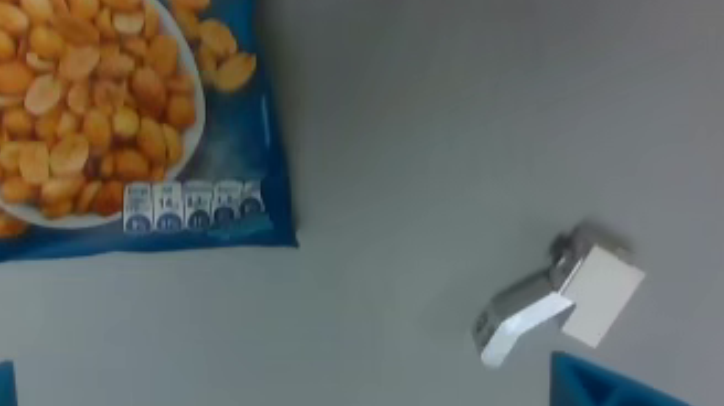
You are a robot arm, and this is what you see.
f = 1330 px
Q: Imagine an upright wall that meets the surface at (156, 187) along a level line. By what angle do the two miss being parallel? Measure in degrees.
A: About 72°
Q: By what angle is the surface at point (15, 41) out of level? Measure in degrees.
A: About 12°
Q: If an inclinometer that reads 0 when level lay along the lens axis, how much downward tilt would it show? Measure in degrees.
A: About 72°
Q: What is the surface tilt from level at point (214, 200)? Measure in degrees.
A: About 12°
